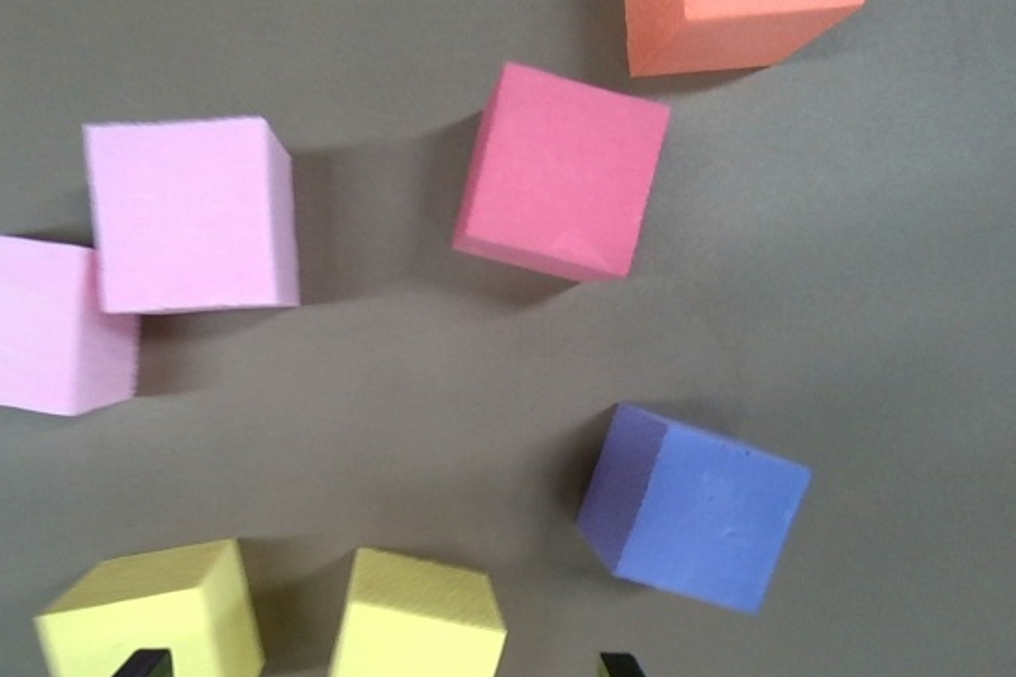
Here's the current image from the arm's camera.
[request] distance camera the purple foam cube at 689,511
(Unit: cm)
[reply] Maybe 26.9 cm.
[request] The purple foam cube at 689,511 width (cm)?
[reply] Just about 7.8 cm.
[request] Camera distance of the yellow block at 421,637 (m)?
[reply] Its depth is about 0.272 m.
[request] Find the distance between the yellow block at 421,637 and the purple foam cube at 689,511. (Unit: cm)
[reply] Looks like 11.2 cm.
